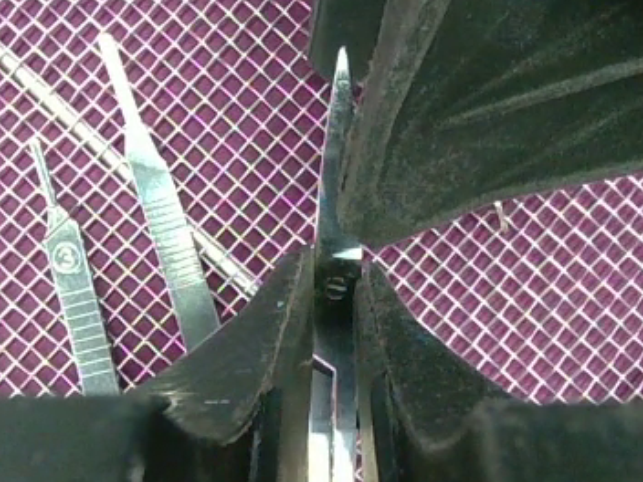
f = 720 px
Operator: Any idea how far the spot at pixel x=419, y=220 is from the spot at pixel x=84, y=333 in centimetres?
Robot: 9.5
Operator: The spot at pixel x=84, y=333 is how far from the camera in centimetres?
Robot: 18.2
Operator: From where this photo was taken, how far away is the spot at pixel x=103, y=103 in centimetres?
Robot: 18.4
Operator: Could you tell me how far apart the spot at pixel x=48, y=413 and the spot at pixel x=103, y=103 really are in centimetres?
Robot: 15.6
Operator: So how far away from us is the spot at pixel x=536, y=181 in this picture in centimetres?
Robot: 12.2
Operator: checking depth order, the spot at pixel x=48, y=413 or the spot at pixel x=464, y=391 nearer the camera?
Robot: spot at pixel x=48, y=413
